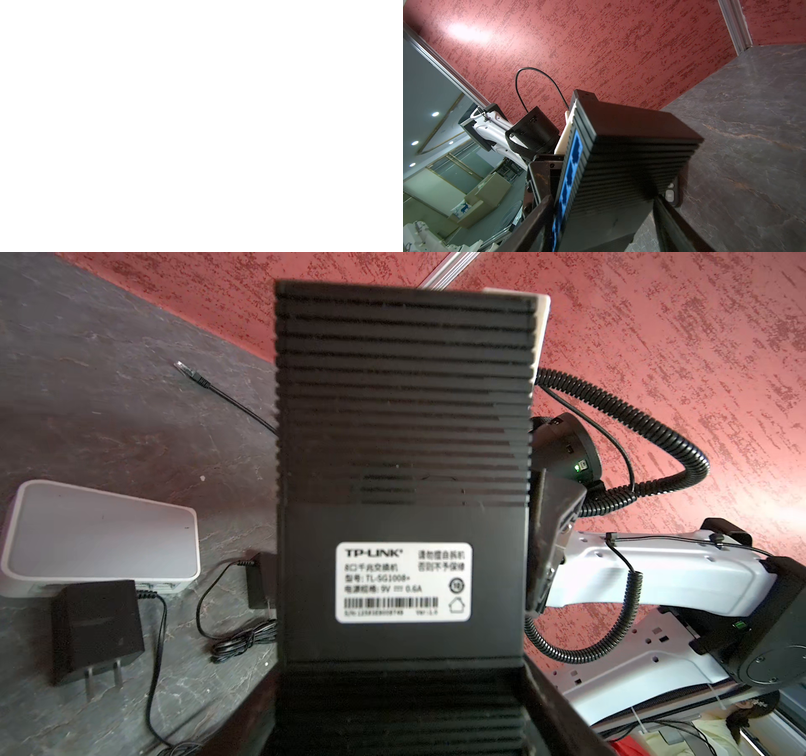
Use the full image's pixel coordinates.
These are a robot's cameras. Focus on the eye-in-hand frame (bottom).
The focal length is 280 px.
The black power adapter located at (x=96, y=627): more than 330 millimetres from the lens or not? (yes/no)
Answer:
no
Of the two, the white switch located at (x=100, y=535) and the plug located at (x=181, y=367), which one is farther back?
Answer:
the plug
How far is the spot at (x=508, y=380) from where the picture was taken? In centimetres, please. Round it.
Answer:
8 centimetres
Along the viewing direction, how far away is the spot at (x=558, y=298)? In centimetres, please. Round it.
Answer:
62 centimetres
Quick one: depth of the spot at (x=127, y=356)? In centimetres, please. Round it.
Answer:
32 centimetres
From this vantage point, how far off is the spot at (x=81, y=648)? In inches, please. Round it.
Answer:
7 inches
